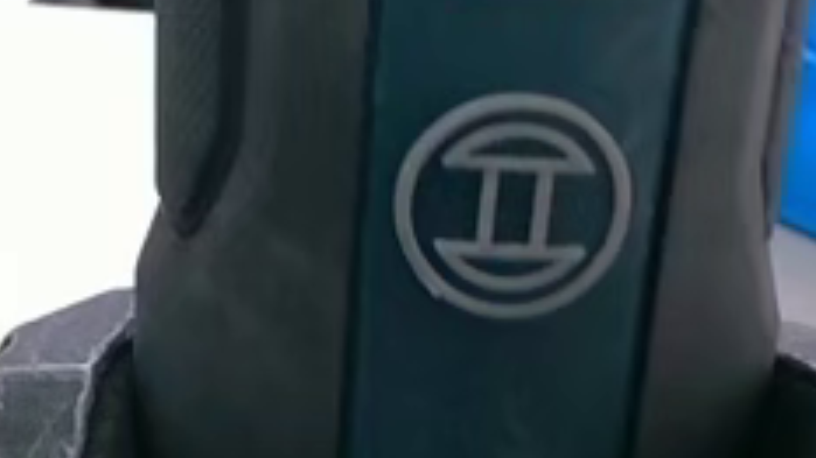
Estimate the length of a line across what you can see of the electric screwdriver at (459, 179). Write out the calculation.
True size ≈ 3.2 cm
Endpoints: (160, 166), (776, 193)
Size in pixels = √((776 - 160)² + (193 - 166)²) = 617 px
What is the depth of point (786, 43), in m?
0.068
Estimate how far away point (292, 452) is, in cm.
7.2
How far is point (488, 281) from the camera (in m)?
0.068
